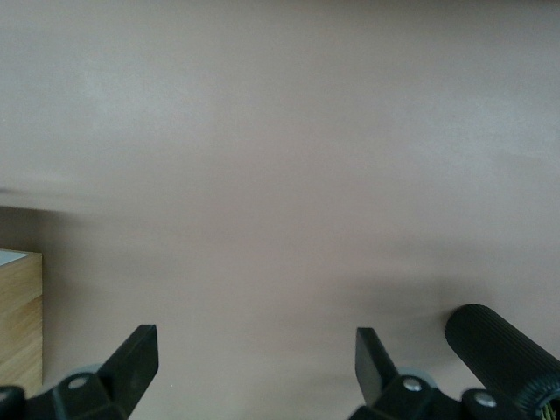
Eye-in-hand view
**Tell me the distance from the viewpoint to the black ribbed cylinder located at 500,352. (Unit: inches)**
around 17.8 inches

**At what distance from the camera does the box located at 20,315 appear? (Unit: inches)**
around 20.9 inches

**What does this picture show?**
A robot gripper's two black fingers over a plain, pale surface, with a ribbed black cylinder at the lower right and part of a light wooden object at the left edge.

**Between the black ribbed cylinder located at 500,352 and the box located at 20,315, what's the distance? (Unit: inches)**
around 28.1 inches

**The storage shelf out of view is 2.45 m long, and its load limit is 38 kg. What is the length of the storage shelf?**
2.45 m

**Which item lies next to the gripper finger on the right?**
A black ribbed cylinder

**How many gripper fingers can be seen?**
Two

